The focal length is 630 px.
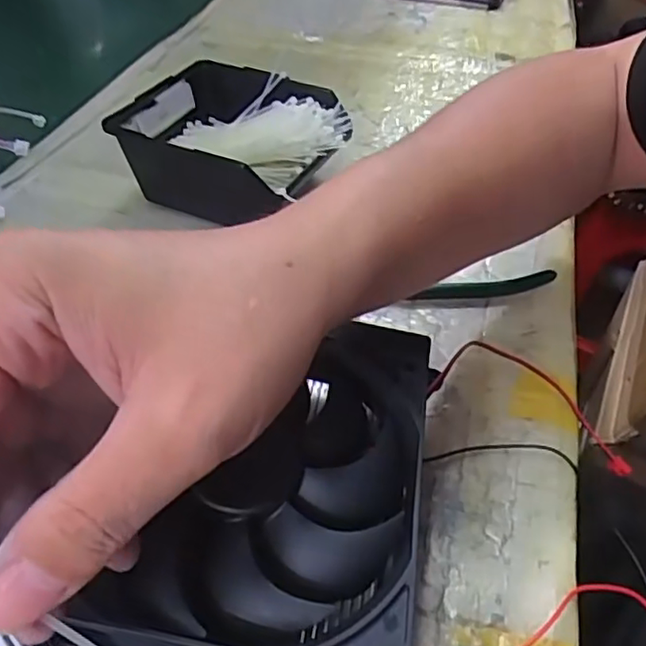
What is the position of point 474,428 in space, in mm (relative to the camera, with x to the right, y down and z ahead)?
(77, 54, 319)

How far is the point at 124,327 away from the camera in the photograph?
150 mm

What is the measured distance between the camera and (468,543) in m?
0.275

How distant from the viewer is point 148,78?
0.578 m

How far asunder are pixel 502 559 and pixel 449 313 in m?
0.152

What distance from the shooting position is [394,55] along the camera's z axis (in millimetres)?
639

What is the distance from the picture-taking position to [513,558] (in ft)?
0.891

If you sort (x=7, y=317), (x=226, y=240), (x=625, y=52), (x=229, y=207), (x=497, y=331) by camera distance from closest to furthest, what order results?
(x=7, y=317) < (x=226, y=240) < (x=625, y=52) < (x=497, y=331) < (x=229, y=207)

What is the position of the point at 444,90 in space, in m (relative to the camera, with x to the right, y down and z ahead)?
(0.113, -0.217, 0.586)

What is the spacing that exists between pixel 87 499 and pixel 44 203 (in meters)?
0.362

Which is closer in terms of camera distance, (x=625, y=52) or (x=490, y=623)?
(x=490, y=623)

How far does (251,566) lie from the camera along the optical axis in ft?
0.627

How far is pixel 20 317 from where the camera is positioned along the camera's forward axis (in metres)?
0.141

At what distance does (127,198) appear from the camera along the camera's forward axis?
450mm

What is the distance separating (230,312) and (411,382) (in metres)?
0.106

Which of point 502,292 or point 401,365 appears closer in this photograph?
point 401,365

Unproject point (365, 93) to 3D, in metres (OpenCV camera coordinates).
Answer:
(0.040, -0.215, 0.585)

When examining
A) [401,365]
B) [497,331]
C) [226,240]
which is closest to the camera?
[226,240]

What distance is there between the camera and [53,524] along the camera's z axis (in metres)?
0.142

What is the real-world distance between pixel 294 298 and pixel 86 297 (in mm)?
51

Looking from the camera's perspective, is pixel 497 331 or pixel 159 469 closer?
pixel 159 469

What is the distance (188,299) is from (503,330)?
0.257m
